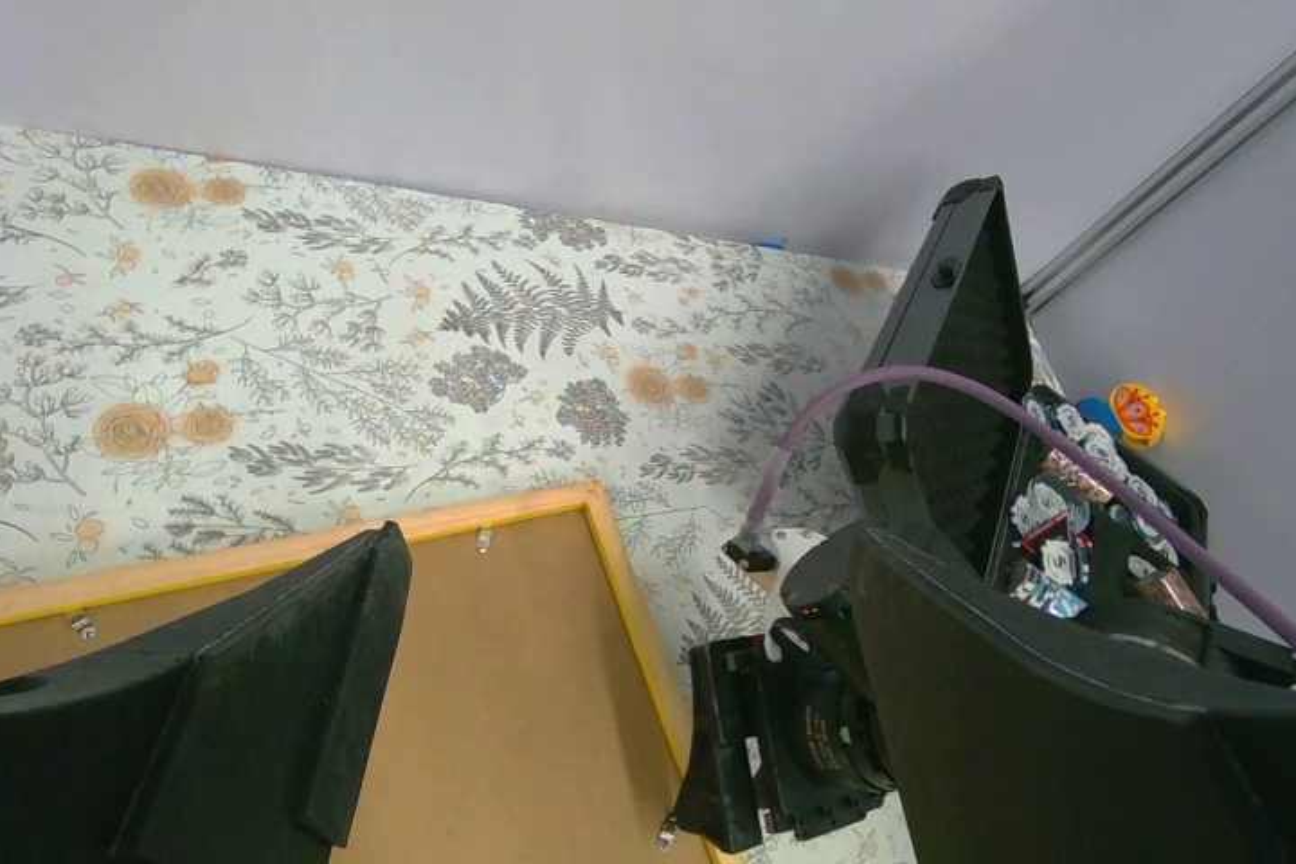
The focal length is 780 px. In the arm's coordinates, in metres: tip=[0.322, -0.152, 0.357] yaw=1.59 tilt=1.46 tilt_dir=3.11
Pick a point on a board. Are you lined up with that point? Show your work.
Board: at (535, 720)
Spot straight below the gripper: (398, 798)
Gap right in the image: about 0.073 m
Gap up in the image: about 0.048 m
Image right, in the arm's axes = (cos(yaw), sin(yaw)) = (cos(1.59), sin(1.59)) = (-0.019, 1.000)
Image up, in the arm's axes = (-sin(yaw), cos(yaw)) = (-1.000, -0.019)
Move = gap right * image right + gap up * image up = 0.073 * (-0.019, 1.000) + 0.048 * (-1.000, -0.019) = (-0.049, 0.072) m
Target = tip + move = (0.322, -0.152) + (-0.049, 0.072) = (0.273, -0.080) m
Distance to move = sqrt((-0.049)^2 + 0.072^2) = 0.087 m
Lined up (within 0.02 m)? 0.087 >= 0.02, so no
